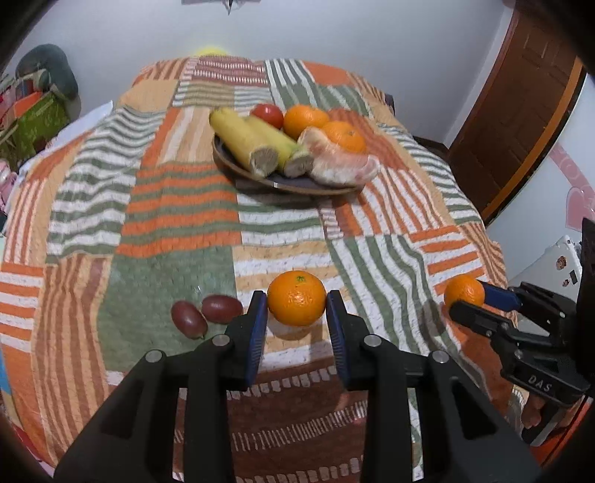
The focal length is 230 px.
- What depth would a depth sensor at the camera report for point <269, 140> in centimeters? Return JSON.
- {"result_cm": 20.7}
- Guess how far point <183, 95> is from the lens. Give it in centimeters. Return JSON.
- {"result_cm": 33.1}
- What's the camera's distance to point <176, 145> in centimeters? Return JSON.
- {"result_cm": 23.9}
